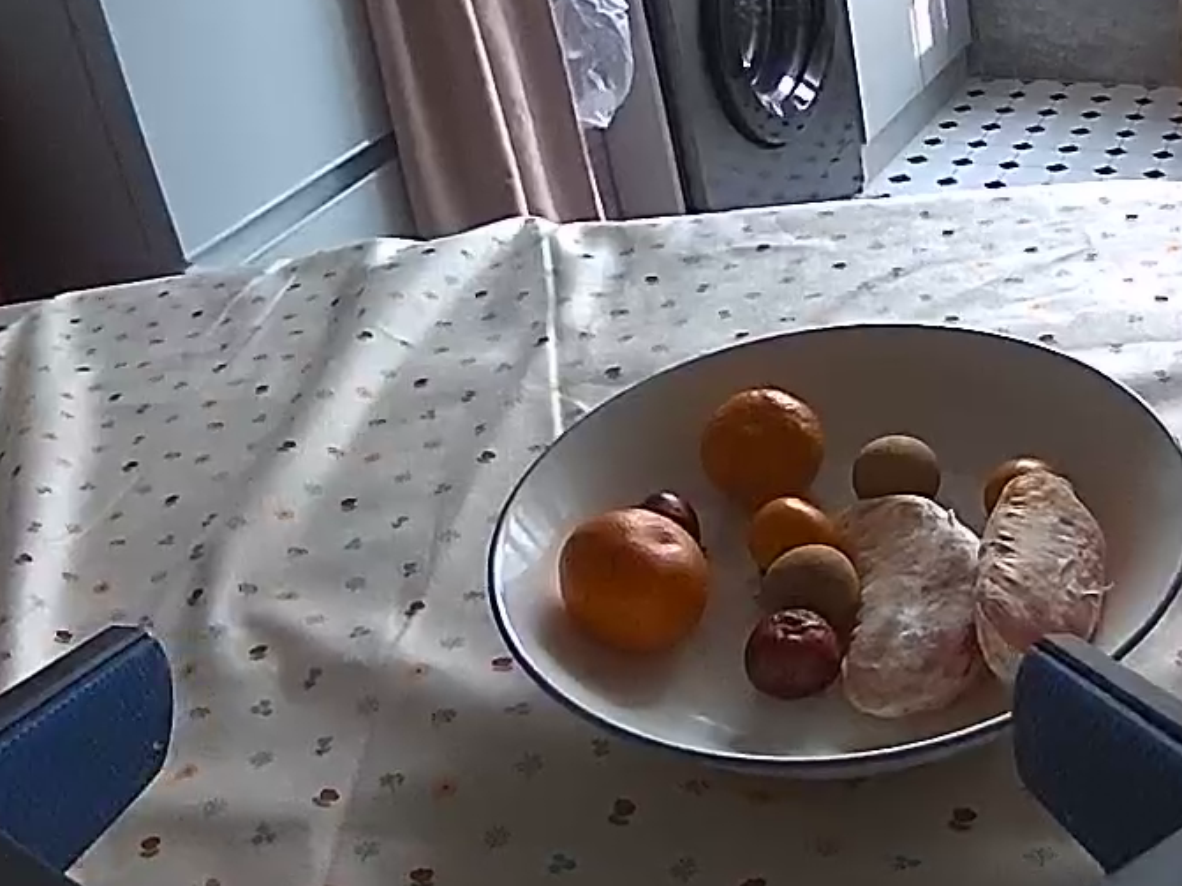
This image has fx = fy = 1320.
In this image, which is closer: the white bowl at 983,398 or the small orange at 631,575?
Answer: It's the small orange.
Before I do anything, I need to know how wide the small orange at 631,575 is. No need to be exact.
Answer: I'd estimate 0.04 m.
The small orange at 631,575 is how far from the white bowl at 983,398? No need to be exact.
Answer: Just about 0.14 m.
